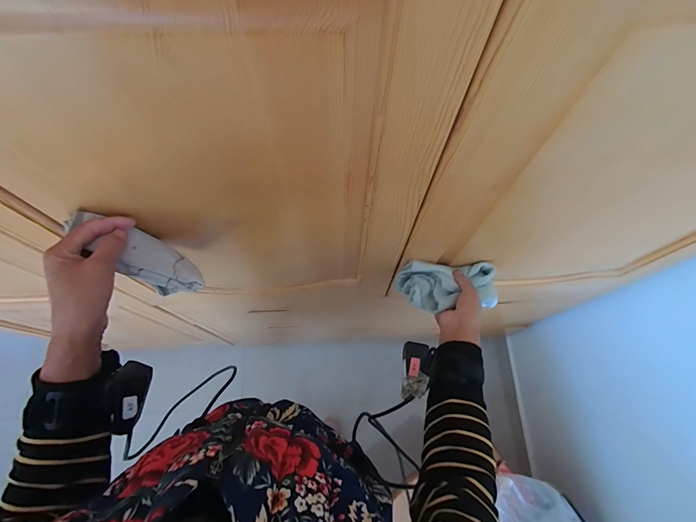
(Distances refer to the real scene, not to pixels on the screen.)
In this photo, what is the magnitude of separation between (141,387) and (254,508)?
0.692ft

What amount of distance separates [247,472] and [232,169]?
0.848 ft

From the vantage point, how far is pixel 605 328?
1021mm

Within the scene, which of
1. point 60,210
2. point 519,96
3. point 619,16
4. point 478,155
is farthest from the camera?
point 60,210

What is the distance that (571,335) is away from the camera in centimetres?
108.8

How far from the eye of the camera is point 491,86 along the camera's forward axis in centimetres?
25.0

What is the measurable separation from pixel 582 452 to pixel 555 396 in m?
0.155

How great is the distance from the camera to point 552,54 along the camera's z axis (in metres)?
0.229

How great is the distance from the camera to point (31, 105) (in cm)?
28.4

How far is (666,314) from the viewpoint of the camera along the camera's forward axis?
0.907m

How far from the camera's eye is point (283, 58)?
0.230 metres

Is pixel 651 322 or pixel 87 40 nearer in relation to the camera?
pixel 87 40

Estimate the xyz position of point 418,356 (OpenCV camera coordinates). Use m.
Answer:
(0.093, 0.126, 0.484)

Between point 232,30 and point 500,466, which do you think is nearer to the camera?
point 232,30

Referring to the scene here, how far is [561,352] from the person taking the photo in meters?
1.103

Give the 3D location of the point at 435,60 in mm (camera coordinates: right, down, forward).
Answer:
(56, -126, 231)

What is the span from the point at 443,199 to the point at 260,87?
0.221 metres

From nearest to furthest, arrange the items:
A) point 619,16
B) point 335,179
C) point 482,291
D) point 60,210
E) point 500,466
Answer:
point 619,16 < point 335,179 < point 60,210 < point 482,291 < point 500,466

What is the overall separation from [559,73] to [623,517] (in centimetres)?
106.7

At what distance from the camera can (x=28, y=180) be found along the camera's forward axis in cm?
35.7

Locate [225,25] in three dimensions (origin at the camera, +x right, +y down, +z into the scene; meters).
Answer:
(-0.071, -0.136, 0.211)

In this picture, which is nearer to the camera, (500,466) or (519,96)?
(519,96)

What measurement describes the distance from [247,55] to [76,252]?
0.277 metres
